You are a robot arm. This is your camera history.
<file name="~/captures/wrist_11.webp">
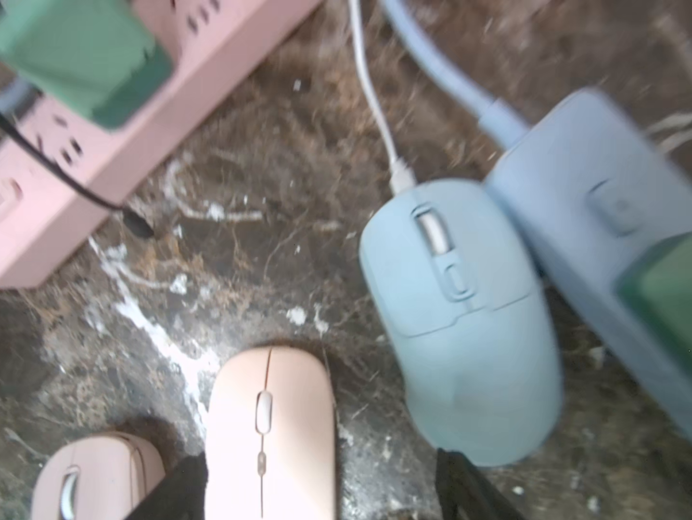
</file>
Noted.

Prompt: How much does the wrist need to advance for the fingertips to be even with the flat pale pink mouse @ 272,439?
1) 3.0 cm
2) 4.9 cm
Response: 1)

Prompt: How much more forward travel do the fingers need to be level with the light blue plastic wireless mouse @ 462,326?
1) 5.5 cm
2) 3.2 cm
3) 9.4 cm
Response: 2)

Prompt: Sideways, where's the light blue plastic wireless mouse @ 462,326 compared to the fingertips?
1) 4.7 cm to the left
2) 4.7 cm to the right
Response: 2)

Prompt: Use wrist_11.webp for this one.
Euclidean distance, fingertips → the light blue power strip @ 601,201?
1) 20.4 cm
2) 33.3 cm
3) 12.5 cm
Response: 3)

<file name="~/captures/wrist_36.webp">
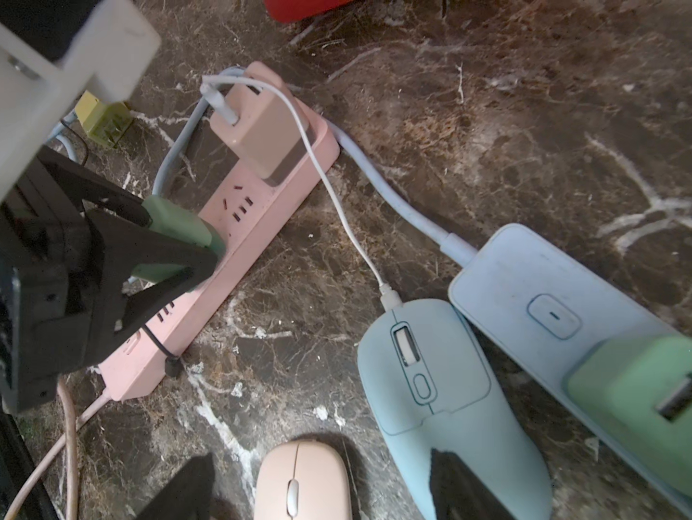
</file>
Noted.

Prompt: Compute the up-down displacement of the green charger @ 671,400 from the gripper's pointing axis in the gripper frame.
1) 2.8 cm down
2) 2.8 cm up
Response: 2)

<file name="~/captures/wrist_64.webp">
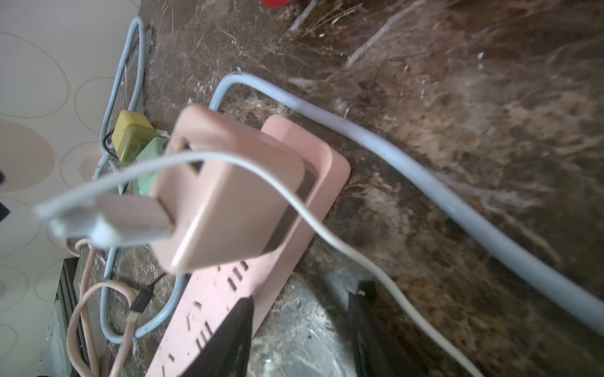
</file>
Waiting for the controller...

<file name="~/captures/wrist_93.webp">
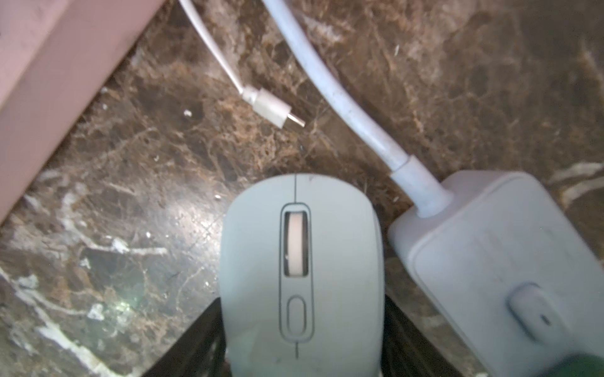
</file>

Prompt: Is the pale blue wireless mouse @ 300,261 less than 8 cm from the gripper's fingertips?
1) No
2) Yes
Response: 2)

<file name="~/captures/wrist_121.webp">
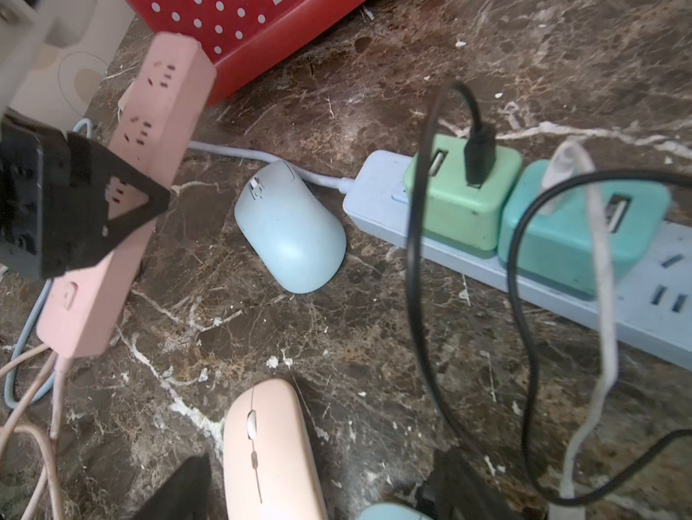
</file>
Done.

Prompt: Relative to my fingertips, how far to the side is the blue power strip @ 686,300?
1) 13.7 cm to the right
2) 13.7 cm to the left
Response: 1)

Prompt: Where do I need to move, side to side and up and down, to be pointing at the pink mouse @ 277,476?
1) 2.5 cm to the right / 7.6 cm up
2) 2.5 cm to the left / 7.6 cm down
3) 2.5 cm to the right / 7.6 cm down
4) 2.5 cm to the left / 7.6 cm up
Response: 2)

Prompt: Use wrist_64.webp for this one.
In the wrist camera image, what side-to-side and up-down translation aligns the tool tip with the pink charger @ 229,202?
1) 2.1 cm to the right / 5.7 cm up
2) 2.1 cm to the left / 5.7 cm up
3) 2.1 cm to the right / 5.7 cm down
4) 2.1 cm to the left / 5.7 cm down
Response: 2)

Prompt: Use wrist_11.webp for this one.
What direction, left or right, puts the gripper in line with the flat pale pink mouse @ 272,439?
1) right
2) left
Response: 2)

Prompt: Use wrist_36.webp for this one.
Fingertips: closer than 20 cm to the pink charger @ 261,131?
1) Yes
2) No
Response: 1)

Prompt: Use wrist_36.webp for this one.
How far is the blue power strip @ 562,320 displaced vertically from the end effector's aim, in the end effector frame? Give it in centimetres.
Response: 1.8 cm up

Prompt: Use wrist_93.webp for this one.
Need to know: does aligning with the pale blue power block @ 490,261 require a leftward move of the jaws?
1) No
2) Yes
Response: 1)

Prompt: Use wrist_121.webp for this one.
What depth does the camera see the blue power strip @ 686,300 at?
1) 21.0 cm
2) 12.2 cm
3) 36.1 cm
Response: 2)

